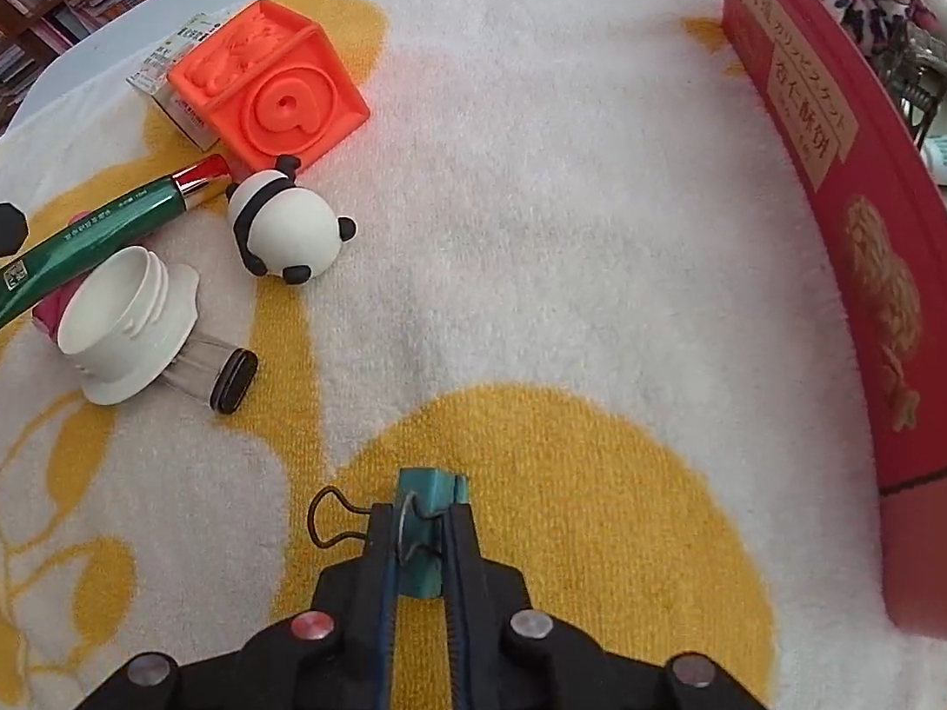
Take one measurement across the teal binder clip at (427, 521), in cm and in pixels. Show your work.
Physical size: about 3.2 cm
Endpoints: (415, 597), (436, 469)
Size in the image = sqrt((436 - 415)^2 + (597 - 469)^2) = 130 px
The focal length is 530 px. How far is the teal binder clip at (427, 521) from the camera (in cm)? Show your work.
Depth = focal length * physical size / size in the image = 530 * 3.2 / 130 = 13.0 cm
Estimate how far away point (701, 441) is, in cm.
12.2
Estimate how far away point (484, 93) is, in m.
0.180
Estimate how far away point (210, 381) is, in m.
0.173
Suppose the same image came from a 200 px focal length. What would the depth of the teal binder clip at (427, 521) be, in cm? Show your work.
Depth = focal length * physical size / size in the image = 200 * 3.2 / 130 = 4.9 cm
